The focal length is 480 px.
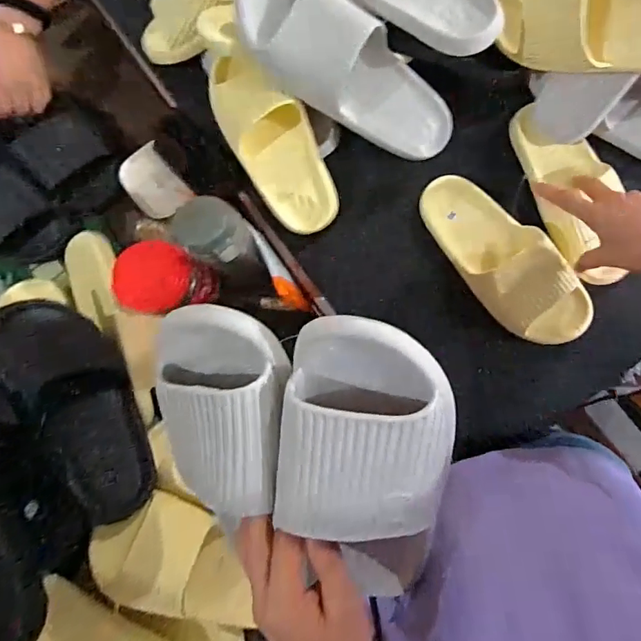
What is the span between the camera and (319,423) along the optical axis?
32.2 centimetres

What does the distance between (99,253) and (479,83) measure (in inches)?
20.86

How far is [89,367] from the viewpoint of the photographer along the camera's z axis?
2.164 feet

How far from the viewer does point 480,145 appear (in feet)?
1.885

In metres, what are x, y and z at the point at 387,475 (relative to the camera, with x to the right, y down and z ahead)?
(0.047, 0.094, 0.321)

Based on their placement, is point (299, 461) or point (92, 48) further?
point (92, 48)

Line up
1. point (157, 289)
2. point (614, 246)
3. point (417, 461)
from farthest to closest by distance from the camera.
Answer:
point (157, 289) > point (614, 246) > point (417, 461)

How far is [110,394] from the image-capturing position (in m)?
0.667

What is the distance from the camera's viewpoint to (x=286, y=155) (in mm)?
572

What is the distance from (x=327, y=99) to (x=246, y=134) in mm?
111

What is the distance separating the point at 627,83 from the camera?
0.455m

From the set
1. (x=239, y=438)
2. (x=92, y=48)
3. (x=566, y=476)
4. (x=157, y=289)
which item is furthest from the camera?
(x=92, y=48)

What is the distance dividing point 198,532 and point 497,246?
1.508ft

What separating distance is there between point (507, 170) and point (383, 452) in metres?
0.425

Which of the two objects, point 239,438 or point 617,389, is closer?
point 239,438

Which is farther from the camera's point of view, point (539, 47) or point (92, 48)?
point (92, 48)

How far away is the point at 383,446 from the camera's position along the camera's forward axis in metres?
0.317

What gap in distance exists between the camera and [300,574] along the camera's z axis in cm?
34.2

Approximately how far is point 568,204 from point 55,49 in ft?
2.579

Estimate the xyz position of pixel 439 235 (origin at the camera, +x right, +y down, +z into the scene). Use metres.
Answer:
(0.149, -0.106, 0.560)

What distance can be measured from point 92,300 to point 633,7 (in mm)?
737

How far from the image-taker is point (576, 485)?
44.4 cm

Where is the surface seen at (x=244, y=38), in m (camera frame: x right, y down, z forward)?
(-0.084, -0.315, 0.505)
